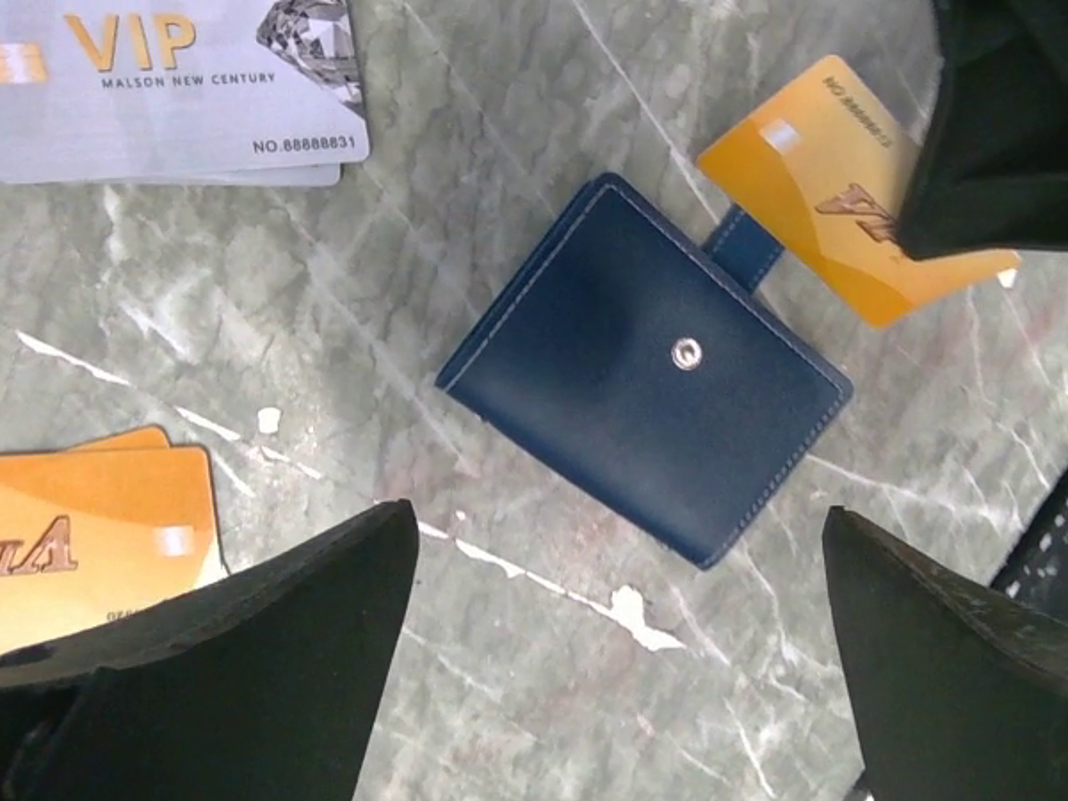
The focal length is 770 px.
Operator: Working left-to-right across the frame, which of the wallet at (627, 364) and the thin orange-gold card at (810, 164) gets handled last, the thin orange-gold card at (810, 164) or the wallet at (627, 364)?
Robot: the thin orange-gold card
Operator: If I poke the right side of the thin orange-gold card at (810, 164), as seen in the image, does it move closer to the wallet at (627, 364)?
Robot: yes
Operator: If the robot collected items in top-down order as shown in the photo, which of the wallet at (627, 364) or the thin orange-gold card at (810, 164) would be collected earlier?
Robot: the thin orange-gold card
Operator: After applying np.flipud to the image, which would appear higher, the thin orange-gold card at (810, 164) or the wallet at (627, 364)?
Robot: the wallet
